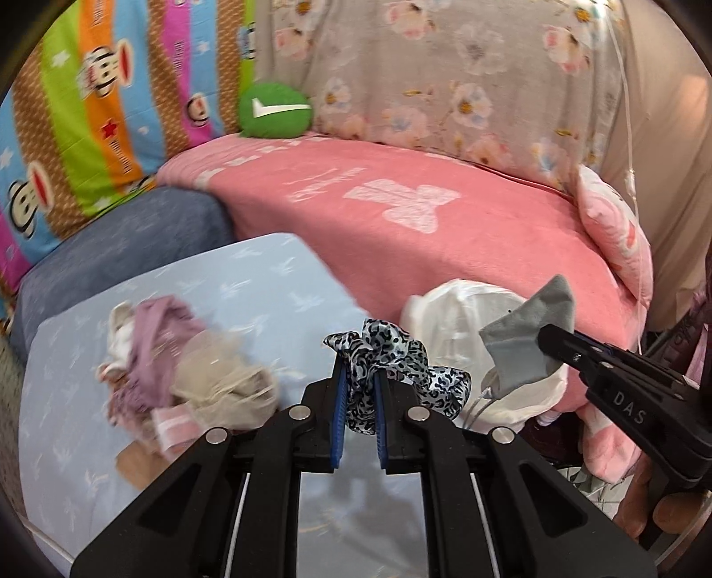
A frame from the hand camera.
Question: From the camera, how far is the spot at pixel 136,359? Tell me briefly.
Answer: The z-distance from the camera to the spot at pixel 136,359 is 0.181 metres.

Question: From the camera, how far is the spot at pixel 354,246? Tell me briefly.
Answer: The z-distance from the camera to the spot at pixel 354,246 is 0.520 metres.

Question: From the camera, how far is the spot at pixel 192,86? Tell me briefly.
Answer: The z-distance from the camera to the spot at pixel 192,86 is 0.669 metres.

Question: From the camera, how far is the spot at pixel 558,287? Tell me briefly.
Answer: The z-distance from the camera to the spot at pixel 558,287 is 0.144 metres.

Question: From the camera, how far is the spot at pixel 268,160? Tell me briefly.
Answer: The z-distance from the camera to the spot at pixel 268,160 is 0.763 metres.

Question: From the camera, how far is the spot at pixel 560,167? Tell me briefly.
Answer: The z-distance from the camera to the spot at pixel 560,167 is 0.731 metres.

